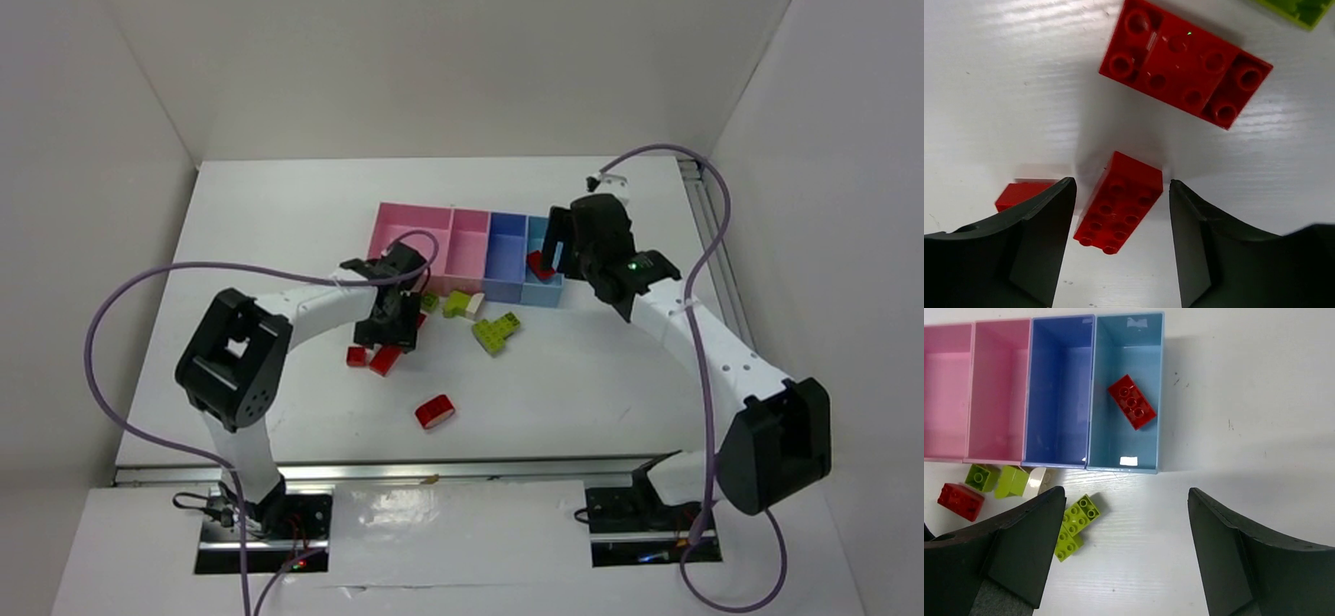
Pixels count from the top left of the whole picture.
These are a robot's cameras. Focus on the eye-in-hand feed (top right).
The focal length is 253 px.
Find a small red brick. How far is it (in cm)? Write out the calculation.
Pixel: (1120, 206)
Endpoints: (1094, 194), (1143, 218)
Size in pixels = √((1143 - 1094)² + (218 - 194)²) = 55 px
Real size ≈ 3.1 cm
Depth = focal length × real size / size in pixels = 253 × 3.1 / 55 = 14.3 cm
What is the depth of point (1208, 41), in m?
0.095
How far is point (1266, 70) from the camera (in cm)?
9.9
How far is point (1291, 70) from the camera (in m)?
0.116
